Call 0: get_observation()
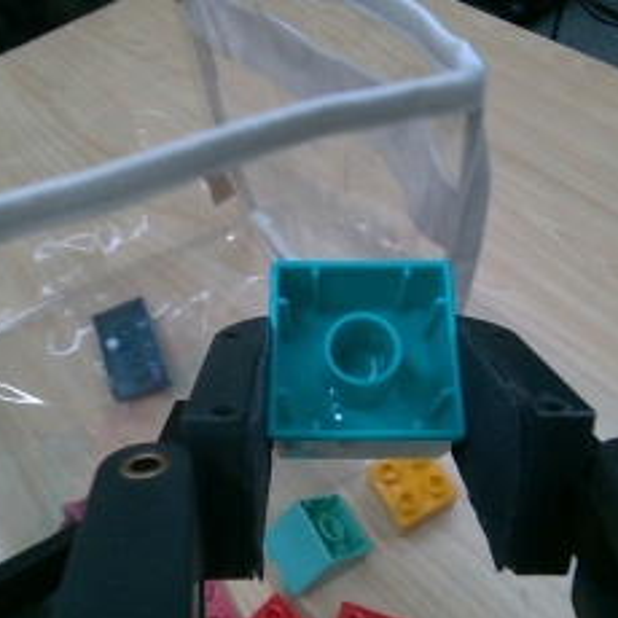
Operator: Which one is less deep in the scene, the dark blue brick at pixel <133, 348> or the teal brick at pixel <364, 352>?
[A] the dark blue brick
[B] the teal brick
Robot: [B]
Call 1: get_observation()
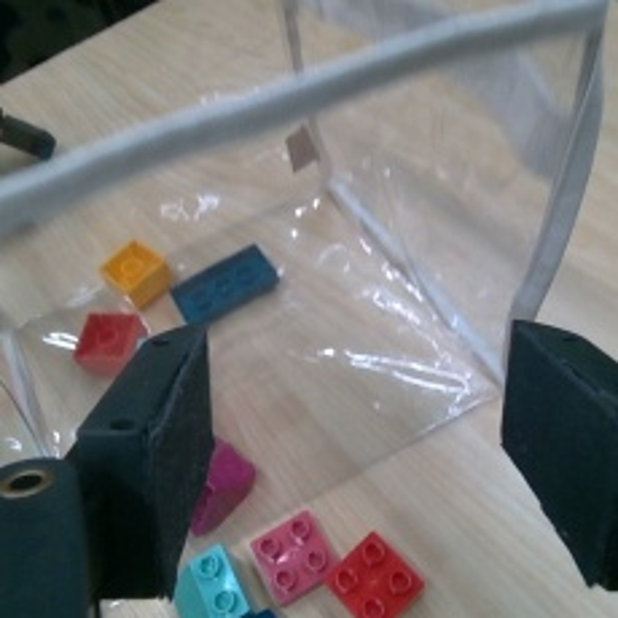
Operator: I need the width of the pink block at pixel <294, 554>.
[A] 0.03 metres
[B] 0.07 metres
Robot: [A]
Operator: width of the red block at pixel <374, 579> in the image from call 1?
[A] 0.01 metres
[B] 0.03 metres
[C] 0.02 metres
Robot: [B]
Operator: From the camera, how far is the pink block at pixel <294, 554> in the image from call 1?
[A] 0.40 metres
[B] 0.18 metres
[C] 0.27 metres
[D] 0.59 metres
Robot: [C]
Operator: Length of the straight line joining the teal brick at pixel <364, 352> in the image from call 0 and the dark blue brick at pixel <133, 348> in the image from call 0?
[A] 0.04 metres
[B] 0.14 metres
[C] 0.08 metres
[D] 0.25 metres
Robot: [D]
